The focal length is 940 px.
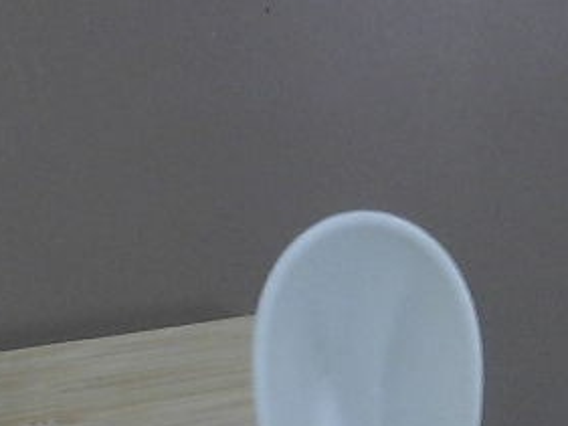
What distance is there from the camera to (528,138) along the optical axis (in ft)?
1.003

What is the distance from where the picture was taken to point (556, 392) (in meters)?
0.283

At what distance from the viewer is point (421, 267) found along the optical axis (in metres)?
0.253

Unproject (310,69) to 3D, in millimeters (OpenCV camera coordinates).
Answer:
(8, -45, 298)

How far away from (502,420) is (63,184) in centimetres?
14.7

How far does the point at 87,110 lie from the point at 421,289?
0.113 m

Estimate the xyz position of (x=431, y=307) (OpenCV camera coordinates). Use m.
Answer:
(0.038, 0.025, 0.241)

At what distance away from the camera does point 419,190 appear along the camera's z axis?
29.3cm

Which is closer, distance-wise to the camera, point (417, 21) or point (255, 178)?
point (255, 178)

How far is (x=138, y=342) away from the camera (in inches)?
9.84

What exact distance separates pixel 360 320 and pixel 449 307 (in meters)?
0.076

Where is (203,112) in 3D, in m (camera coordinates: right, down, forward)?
(-0.024, -0.030, 0.287)

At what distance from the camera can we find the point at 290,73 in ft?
0.973

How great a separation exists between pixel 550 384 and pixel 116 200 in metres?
0.142

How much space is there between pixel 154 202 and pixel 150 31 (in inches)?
2.14

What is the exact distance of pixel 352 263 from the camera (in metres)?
0.193

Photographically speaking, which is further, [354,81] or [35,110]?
[354,81]

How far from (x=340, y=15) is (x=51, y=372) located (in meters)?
0.145

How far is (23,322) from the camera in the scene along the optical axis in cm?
26.0

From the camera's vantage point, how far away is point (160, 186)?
0.914ft
